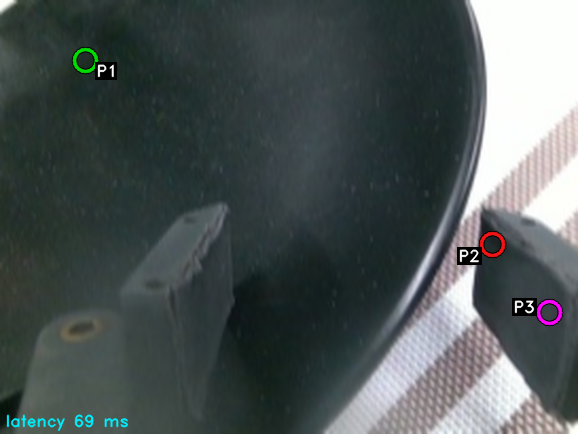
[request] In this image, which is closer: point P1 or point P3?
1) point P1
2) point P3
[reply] 2
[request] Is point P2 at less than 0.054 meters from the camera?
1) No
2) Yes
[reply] 1
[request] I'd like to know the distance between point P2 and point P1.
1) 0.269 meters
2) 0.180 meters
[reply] 2
